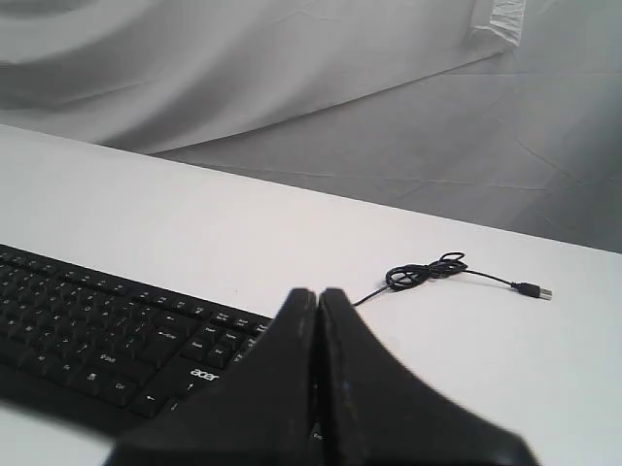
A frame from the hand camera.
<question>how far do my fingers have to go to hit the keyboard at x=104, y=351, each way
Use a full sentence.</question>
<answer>Using the gripper's own axes, the move from the fingertips to the keyboard at x=104, y=351 is 160 millimetres left, 159 millimetres down and 217 millimetres forward.</answer>
